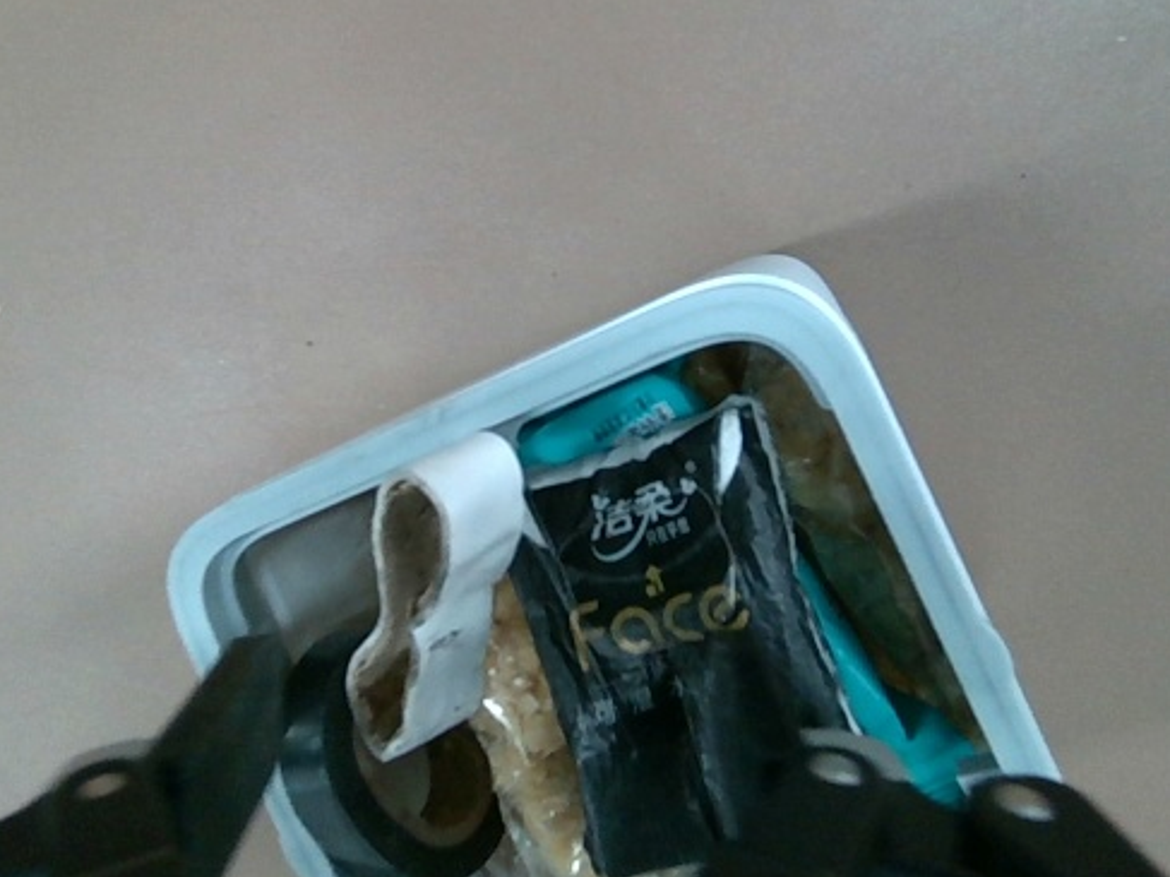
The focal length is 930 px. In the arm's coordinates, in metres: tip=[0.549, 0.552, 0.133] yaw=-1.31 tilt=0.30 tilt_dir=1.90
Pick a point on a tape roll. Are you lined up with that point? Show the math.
Tape roll: pixel (409, 820)
Going straight down, the gripper lands at: (520, 629)
Offset right in the image ≈ -0.024 m
Offset up in the image ≈ -0.042 m
Image right, in the arm's axes = (cos(yaw), sin(yaw)) = (cos(-1.31), sin(-1.31)) = (0.258, -0.966)
Image up, in the arm's axes = (-sin(yaw), cos(yaw)) = (0.966, 0.258)
Move = offset right × image right + offset up × image up = -0.024 × (0.258, -0.966) + (-0.042) × (0.966, 0.258) = (-0.047, 0.012) m
New position = tip + move = (0.549, 0.552) + (-0.047, 0.012) = (0.502, 0.564) m
Length of the move = √((-0.047)² + 0.012²) = 0.049 m
Lined up (within 0.02 m)? 0.049 ≥ 0.02, so no
